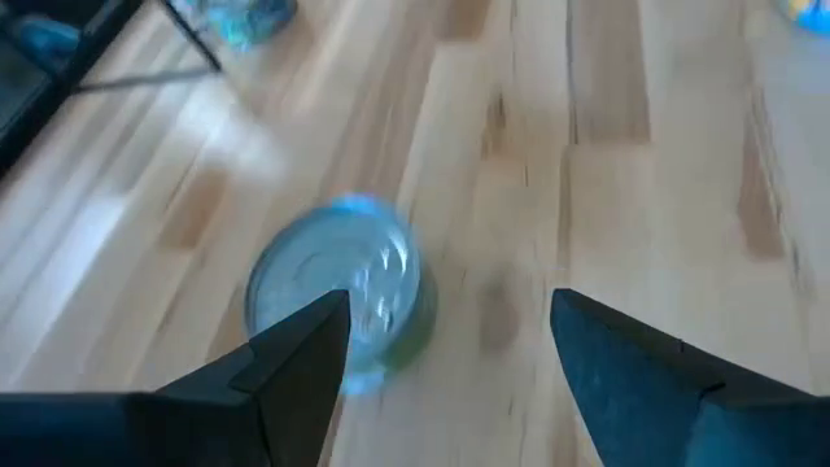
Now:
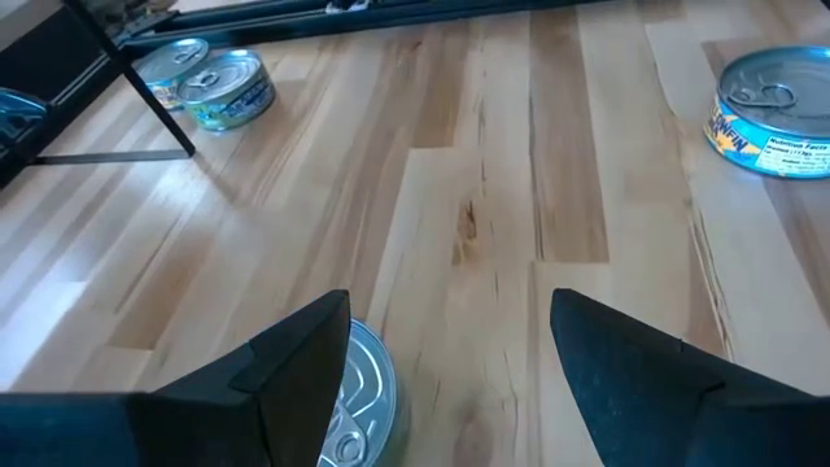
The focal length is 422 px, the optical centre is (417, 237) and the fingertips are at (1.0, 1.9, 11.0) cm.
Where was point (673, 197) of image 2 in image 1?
[732, 69]
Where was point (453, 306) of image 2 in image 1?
[482, 195]
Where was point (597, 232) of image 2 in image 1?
[638, 113]
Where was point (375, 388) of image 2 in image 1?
[399, 268]
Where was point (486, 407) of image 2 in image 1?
[514, 286]
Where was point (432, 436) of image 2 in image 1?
[459, 313]
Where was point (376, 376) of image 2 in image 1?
[400, 259]
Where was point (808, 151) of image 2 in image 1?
out of view
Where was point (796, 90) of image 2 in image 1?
out of view
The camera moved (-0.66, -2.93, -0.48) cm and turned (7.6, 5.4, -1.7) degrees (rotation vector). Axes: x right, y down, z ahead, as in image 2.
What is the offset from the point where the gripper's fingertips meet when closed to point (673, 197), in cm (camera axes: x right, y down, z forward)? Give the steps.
In image 1: (732, 69)
Lens distortion: small
Without the rotation = (732, 69) rotated by (-7.6, -5.4, 1.7) degrees = (667, 147)
Disparity in y = 147 − 197 = -50 px
Pixels from centre = 147 − 237 = -90 px
Depth = (focal length × move down − pixels from centre × move ahead) / disparity = (422 × (-2.93) − (-90) × (-0.48)) / (-50) = (-1236.46 − 43.2) / (-50) = -1279.66 / (-50) = 25.6 cm
Right of the camera ≈ 15.7 cm
Down from the camera ≈ -2.4 cm
From the fingertips = (right, down, depth) − fingertips = (15.7, -2.4, 25.6) − (1.0, 1.9, 11.0) = (14.7, -4.3, 14.6) cm
Is that point where the fingertips would close? no
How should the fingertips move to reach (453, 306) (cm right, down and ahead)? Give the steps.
In image 1: (482, 195)
Lens distortion: small
Without the rotation = (482, 195) rotated by (-7.6, -5.4, 1.7) degrees = (442, 253)
Disparity in y = 253 − 306 = -53 px
Pixels from centre = 253 − 237 = 16 px
Depth = (focal length × move down − pixels from centre × move ahead) / disparity = (422 × (-2.93) − 16 × (-0.48)) / (-53) = (-1236.46 − (-7.68)) / (-53) = -1228.78 / (-53) = 23.2 cm
Right of the camera = (x − centre x) × depth / focal length = (453 − 417) × 23.2 / 422 = 2.0 cm
Down from the camera = (y − centre y) × depth / focal length = (306 − 237) × 23.2 / 422 = 3.8 cm
From the fingertips = (right, down, depth) − fingertips = (2.0, 3.8, 23.2) − (1.0, 1.9, 11.0) = (1.0, 1.9, 12.2) cm
Is that point where the fingertips would close? no
